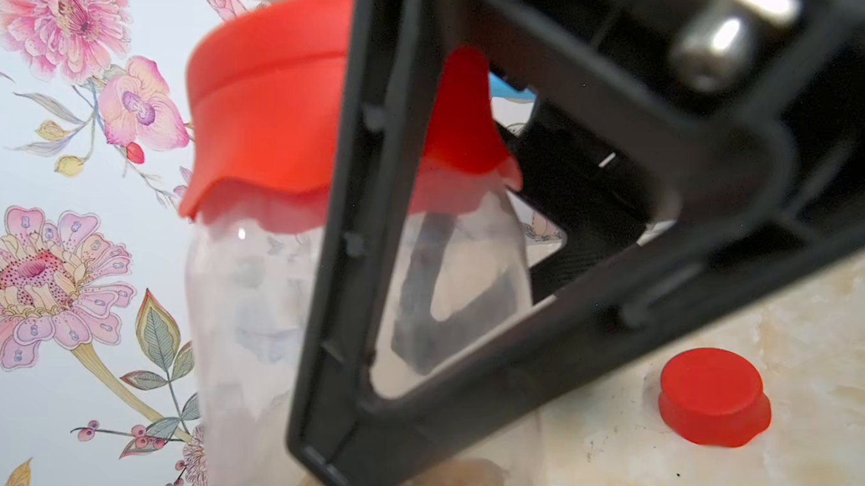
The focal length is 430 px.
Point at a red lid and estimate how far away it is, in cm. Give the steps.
Position in the image: (713, 402)
Edges: (712, 444), (719, 349)
Apparent size = √((719 − 712)² + (444 − 349)²) = 95 px
True size ≈ 7.0 cm
Depth = focal length × true size / apparent size = 430 × 7.0 / 95 = 31.7 cm
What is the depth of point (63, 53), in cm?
43.4
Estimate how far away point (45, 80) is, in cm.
42.1
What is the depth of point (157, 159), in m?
0.495
